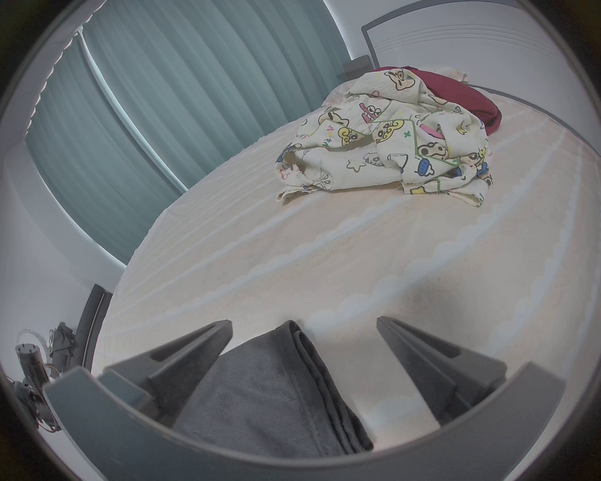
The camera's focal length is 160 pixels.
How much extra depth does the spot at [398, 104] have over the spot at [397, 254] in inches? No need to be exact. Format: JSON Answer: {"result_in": 2}
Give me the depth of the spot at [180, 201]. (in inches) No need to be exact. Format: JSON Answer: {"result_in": 34}
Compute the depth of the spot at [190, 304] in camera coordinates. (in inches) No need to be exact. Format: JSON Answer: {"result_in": 8}
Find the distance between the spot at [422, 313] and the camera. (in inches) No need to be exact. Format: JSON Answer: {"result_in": 4}
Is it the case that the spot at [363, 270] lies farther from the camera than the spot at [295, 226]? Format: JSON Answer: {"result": false}
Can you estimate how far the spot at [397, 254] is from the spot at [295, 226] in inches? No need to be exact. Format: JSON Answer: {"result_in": 5}
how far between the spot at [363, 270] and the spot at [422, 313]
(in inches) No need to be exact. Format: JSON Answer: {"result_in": 2}
